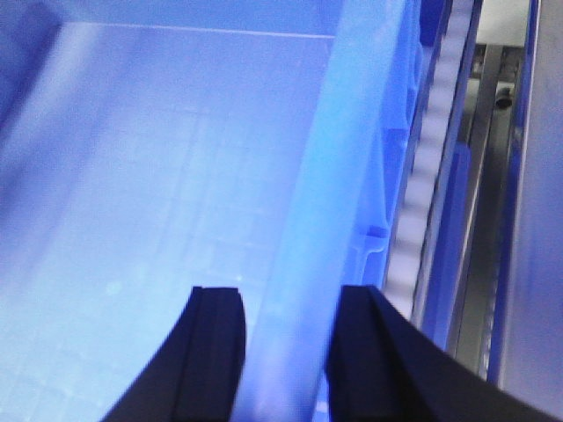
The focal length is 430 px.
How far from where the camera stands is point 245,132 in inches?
11.86

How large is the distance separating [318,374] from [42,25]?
0.390 metres

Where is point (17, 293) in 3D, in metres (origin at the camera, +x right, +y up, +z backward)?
(-0.180, -0.066, -0.298)

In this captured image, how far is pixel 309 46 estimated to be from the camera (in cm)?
32.2

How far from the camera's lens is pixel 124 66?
1.137 ft

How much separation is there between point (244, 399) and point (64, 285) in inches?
9.70

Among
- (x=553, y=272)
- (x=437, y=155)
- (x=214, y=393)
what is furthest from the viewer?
(x=437, y=155)

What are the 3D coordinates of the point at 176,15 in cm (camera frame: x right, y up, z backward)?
(-8.2, 14.2, -34.1)

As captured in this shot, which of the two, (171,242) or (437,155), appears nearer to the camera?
(171,242)

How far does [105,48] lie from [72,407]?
0.878ft

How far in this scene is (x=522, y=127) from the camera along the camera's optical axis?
0.304 m

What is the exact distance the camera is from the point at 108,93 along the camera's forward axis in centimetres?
34.1

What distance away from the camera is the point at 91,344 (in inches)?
10.45

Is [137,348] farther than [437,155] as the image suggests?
No

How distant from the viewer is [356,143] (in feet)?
0.448

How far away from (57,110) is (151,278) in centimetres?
17.0

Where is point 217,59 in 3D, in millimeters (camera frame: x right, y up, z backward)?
(-48, 104, -328)

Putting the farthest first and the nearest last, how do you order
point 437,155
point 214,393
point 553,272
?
point 437,155
point 553,272
point 214,393

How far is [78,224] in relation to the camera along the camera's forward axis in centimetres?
30.5

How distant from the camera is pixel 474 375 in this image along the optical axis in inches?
2.99

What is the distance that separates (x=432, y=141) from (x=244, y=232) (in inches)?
7.79

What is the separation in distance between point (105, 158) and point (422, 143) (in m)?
0.260

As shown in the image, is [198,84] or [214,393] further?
[198,84]
